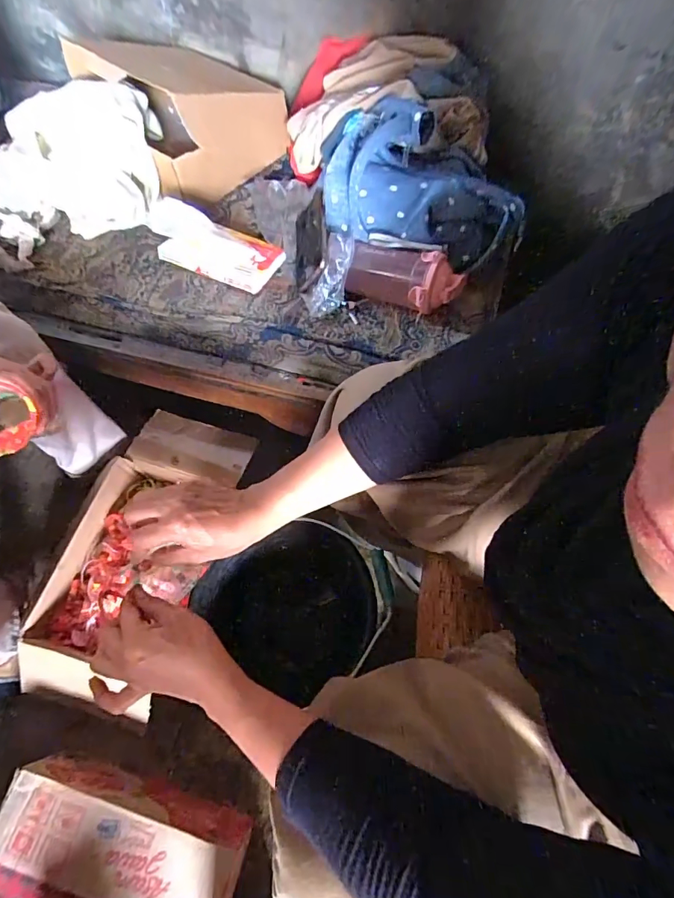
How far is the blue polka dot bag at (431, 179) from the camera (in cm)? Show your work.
Edge pixels: (322, 204), (523, 204)
Real size ≈ 30.5 cm
Apparent size = 523 - 322 = 201 px
Focal length ≈ 440 px
Depth = focal length · real size / apparent size = 440 · 30.5 / 201 = 66.8 cm
